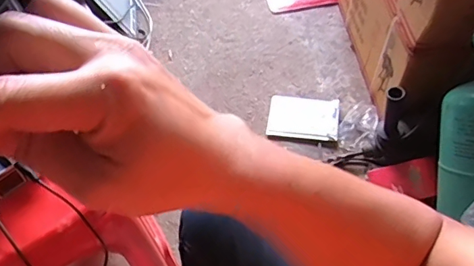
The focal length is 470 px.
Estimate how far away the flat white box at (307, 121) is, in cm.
122.4
